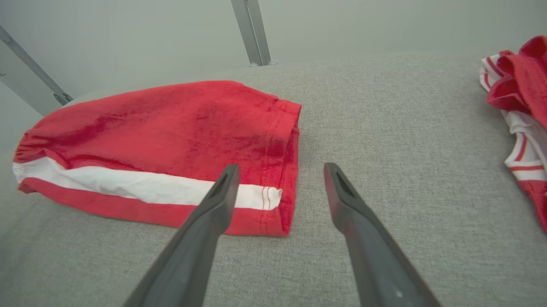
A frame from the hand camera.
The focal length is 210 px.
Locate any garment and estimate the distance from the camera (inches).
(158, 140), 8 inches
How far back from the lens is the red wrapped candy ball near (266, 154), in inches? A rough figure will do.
Red wrapped candy ball not found
